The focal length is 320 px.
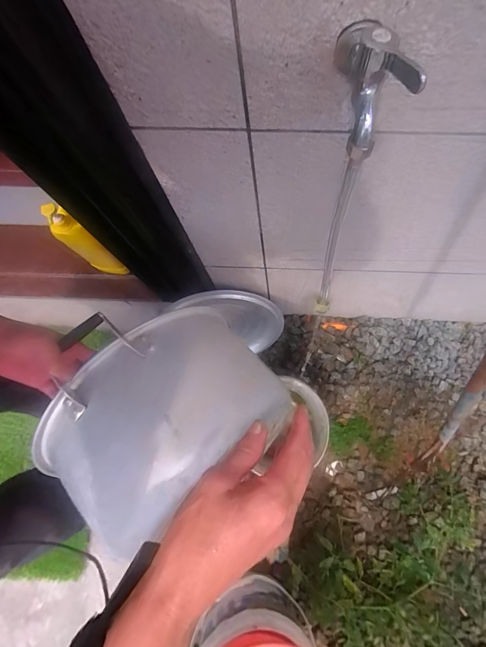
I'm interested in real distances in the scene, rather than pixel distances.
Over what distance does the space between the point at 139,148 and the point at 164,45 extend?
144 mm

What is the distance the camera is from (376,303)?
0.930 m

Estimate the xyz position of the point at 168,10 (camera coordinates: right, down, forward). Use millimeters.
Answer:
(-63, -275, 256)

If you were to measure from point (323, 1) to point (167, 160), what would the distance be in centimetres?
26.9

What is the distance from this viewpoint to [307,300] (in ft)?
3.074

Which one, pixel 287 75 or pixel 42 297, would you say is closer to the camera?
pixel 287 75

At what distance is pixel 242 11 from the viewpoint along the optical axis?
0.246m

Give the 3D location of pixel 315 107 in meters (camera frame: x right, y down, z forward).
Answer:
(0.083, -0.244, 0.323)

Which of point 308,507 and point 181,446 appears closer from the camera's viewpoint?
point 181,446

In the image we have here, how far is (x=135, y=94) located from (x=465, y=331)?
114.9 centimetres

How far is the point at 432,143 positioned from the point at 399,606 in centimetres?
116.2

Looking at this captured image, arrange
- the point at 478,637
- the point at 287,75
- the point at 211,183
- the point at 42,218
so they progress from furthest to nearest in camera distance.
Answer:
1. the point at 42,218
2. the point at 478,637
3. the point at 211,183
4. the point at 287,75

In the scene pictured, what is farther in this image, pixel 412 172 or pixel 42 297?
pixel 42 297

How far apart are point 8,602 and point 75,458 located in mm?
784

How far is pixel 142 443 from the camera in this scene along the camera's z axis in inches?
17.65

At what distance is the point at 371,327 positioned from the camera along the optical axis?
1.060 m

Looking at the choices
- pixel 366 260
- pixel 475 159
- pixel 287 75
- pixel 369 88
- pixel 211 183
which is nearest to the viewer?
pixel 369 88

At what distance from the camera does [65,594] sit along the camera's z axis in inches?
38.64

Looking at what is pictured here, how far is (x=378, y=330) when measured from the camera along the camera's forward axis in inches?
41.72

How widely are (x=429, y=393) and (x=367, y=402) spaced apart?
0.210m

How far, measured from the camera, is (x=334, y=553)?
93.7 centimetres

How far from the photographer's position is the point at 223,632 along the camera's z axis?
30.45 inches

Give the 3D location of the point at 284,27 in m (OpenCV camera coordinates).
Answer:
(0.039, -0.266, 0.251)
